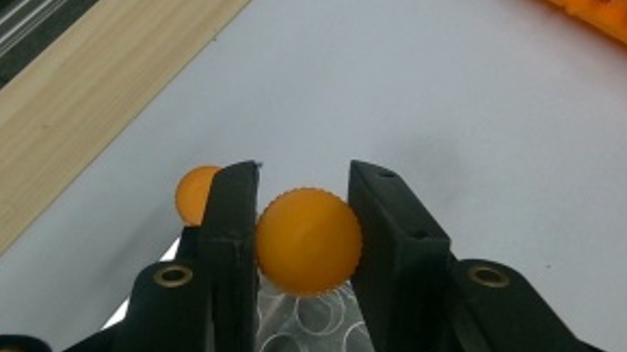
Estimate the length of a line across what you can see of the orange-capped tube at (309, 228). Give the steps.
Physical size: about 2.0 cm
Edges: (309, 188), (309, 296)
Apparent size = 296 - 188 = 108 px
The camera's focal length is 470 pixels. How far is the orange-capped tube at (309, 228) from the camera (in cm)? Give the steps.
Distance = focal length * physical size / apparent size = 470 * 2.0 / 108 = 8.7 cm
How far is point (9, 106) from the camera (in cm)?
31.6
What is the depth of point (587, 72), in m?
0.305
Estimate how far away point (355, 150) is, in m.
0.287
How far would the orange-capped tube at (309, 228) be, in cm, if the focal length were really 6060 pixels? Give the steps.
Distance = focal length * physical size / apparent size = 6060 * 2.0 / 108 = 112.2 cm
